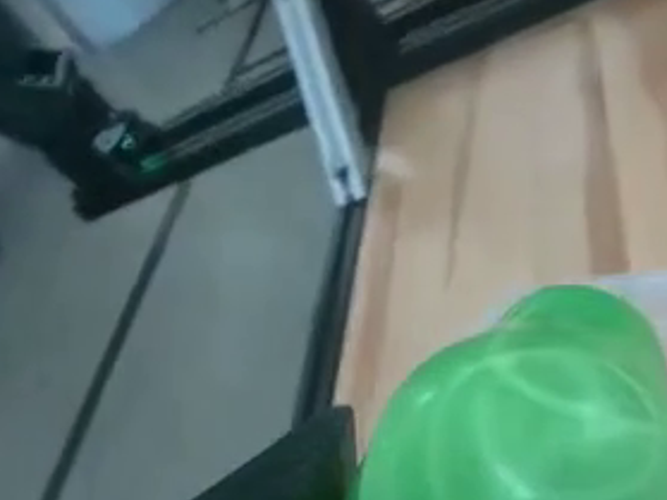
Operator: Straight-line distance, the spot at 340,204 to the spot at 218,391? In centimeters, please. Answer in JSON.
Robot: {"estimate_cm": 142.8}
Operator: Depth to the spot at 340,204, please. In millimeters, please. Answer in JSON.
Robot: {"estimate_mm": 468}
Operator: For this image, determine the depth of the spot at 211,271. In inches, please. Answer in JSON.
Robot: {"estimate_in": 87.7}
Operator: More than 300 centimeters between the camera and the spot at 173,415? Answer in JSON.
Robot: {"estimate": false}
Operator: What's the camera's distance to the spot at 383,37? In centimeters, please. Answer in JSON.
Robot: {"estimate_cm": 52.0}
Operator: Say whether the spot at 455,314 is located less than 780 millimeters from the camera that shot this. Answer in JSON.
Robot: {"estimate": true}
